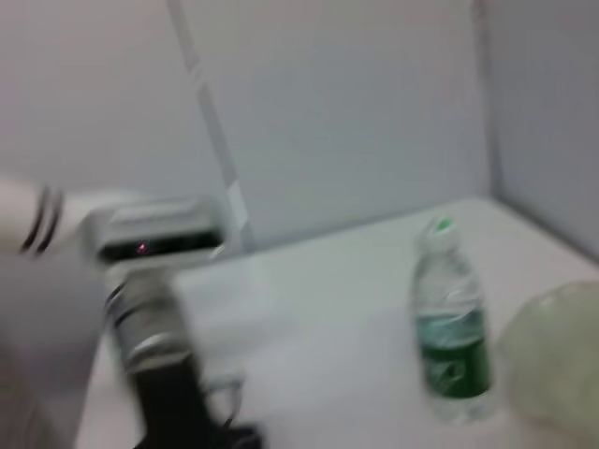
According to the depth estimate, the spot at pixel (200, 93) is 30 inches from the camera.
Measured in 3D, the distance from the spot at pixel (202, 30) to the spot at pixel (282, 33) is 4 inches.
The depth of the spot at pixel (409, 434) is 19 inches.
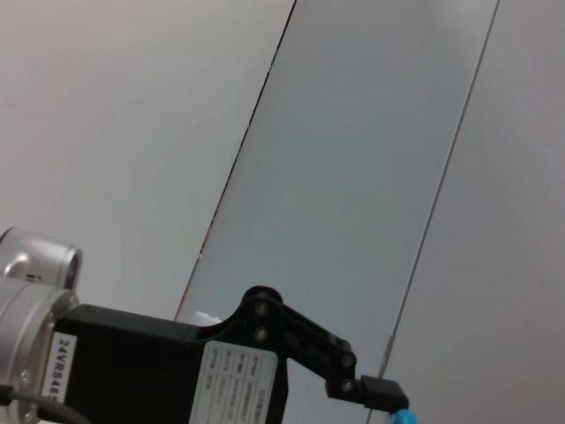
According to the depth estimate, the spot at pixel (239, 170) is 34 inches from the camera.
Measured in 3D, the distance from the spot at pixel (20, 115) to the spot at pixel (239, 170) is 13 inches.
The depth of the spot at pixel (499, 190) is 21 inches.
